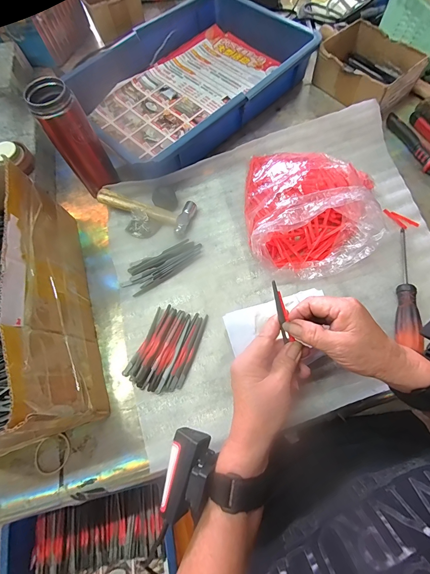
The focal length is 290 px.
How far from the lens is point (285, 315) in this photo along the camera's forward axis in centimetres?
30.0

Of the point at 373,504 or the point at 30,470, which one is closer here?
the point at 373,504

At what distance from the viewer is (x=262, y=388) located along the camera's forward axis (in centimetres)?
27.4

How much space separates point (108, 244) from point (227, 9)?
582 mm

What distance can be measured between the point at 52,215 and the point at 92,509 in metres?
0.540

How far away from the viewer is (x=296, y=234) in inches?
17.62

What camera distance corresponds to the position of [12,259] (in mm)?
316

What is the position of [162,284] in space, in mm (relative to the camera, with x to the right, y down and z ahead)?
(-78, -5, 443)

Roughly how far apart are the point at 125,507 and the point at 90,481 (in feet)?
0.886

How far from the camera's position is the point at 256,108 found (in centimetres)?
51.9

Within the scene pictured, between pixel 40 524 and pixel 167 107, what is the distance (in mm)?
835

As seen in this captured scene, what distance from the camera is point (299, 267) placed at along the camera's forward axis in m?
0.419

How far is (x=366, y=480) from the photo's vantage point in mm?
244

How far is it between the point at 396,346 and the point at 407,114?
49.8cm

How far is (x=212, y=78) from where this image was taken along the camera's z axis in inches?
23.73

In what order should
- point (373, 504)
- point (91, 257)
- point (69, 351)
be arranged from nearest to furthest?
point (373, 504)
point (69, 351)
point (91, 257)

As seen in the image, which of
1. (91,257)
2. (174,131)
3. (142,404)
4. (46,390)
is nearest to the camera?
(46,390)

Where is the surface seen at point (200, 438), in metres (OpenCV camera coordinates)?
(-0.014, 0.147, 0.291)

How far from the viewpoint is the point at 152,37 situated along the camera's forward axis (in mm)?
587

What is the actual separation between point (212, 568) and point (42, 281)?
0.322 metres

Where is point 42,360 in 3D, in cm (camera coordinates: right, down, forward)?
(-17.3, 7.4, 30.5)

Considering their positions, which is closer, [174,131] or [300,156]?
[300,156]
